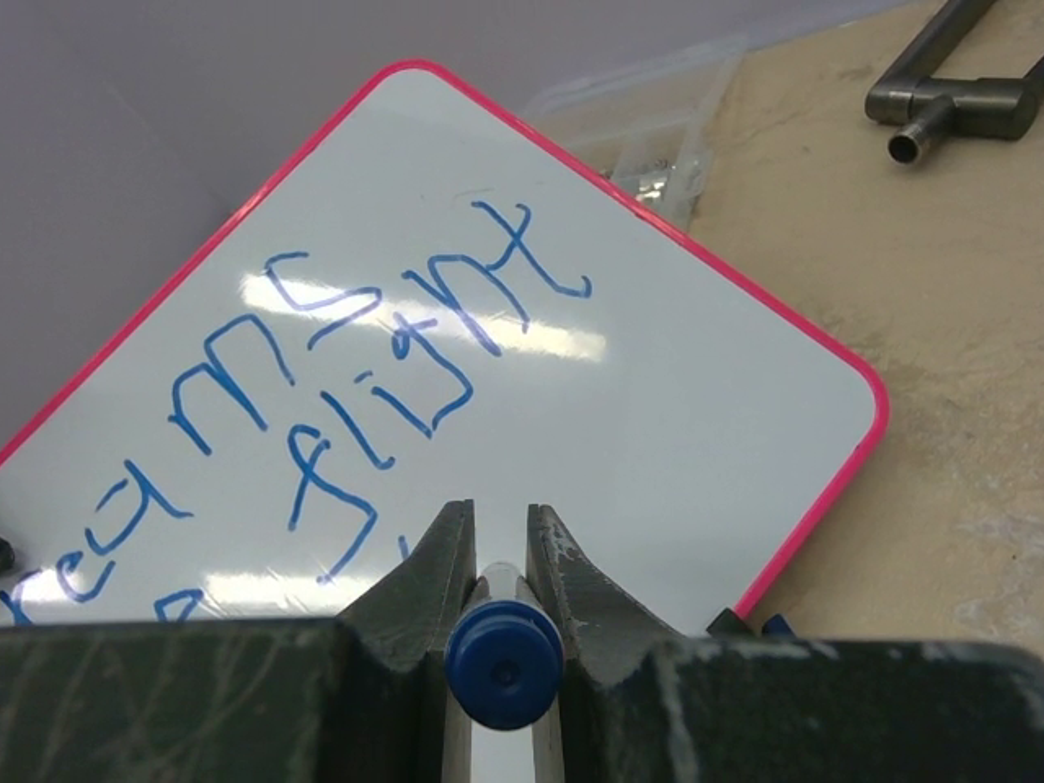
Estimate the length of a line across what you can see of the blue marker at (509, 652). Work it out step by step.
True span ≈ 1.4 cm
Endpoints: (476, 719), (536, 600)
Apparent span = √((536 - 476)² + (719 - 600)²) = 133 px
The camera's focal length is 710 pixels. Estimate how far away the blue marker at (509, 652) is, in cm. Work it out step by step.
Distance = focal length × true span / apparent span = 710 × 1.4 / 133 = 7.5 cm
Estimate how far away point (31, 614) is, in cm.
30.3
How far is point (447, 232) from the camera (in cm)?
33.3
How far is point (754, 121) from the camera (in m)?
0.51
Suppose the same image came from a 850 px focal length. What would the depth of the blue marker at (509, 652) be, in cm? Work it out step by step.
Distance = focal length × true span / apparent span = 850 × 1.4 / 133 = 8.9 cm
